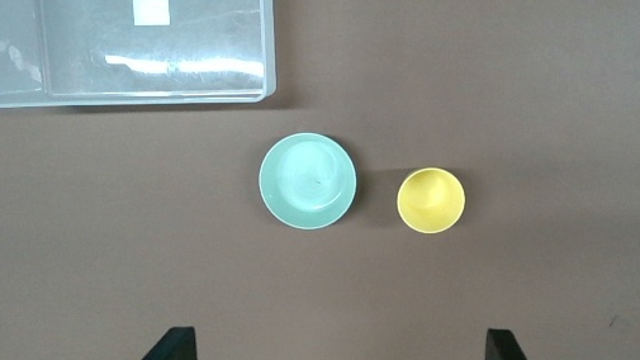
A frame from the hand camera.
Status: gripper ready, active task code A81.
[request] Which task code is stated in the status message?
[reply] The stated task code is A81.
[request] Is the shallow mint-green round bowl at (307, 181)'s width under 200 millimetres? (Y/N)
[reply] Y
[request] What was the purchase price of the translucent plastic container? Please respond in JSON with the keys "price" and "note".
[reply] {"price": null, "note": "The purchase price cannot be determined from the photo."}
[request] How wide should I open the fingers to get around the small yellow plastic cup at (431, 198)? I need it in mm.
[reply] 79 millimetres
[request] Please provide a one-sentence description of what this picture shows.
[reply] The picture shows a few open containers resting on a plain brownish-grey surface, including a translucent plastic bin partly in view at the upper left, with two dark gripper tips at the bottom edge.
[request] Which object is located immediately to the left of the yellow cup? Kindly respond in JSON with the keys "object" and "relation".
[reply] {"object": "mint-green bowl", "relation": "next to the yellow cup, on its left"}
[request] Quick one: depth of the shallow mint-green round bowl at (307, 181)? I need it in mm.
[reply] 644 millimetres
